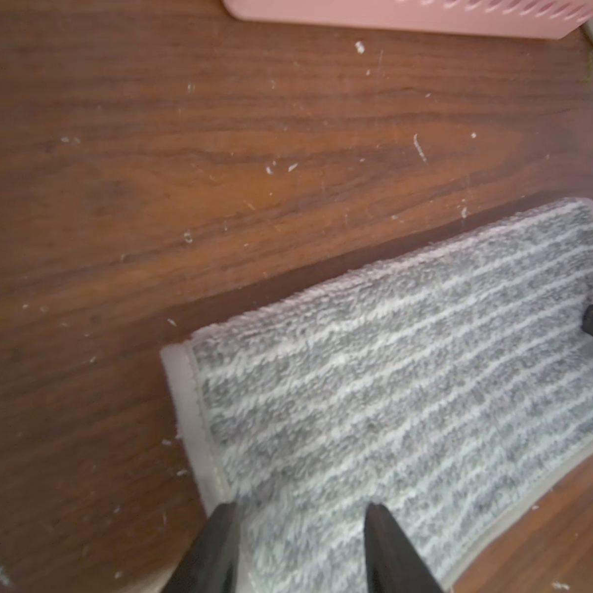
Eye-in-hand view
Compared with the fingertips, the fabric at <415, 390> sits off to the side by five centimetres to the right.
Counting only the direction the gripper points, the fabric at <415, 390> is ahead of the jaw tips by five centimetres.
